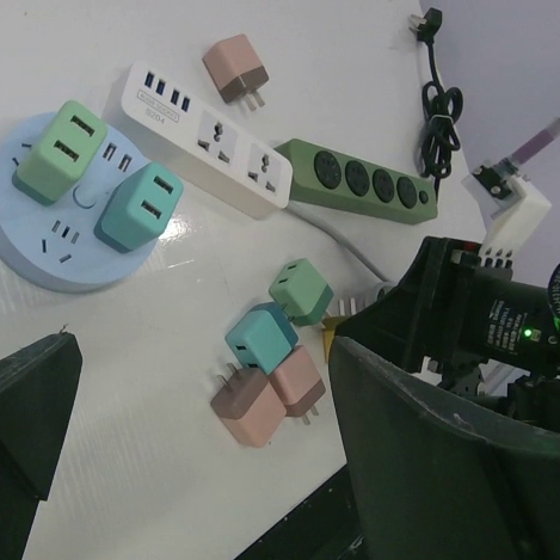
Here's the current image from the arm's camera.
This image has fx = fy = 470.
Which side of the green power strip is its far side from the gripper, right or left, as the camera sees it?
right
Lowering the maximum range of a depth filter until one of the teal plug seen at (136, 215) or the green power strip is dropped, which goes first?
the green power strip
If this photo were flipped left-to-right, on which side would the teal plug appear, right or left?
right
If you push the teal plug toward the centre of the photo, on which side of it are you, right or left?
left
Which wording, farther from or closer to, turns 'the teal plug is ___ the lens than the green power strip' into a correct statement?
closer to
